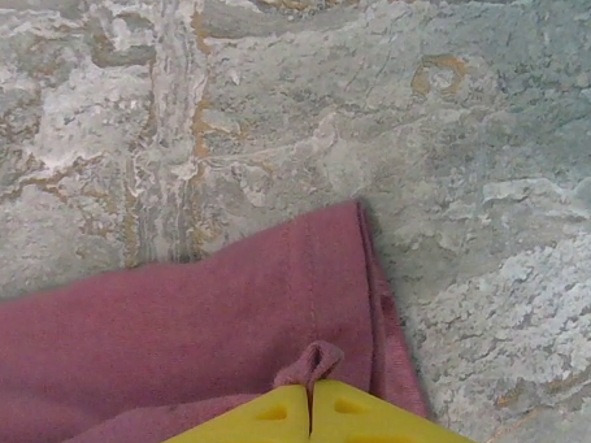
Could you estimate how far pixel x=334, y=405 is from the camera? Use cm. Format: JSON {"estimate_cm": 8.2}
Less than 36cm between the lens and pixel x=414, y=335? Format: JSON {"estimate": true}
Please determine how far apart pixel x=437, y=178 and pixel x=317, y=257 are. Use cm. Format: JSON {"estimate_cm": 4.1}
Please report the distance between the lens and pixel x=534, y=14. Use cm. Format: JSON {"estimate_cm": 13.0}
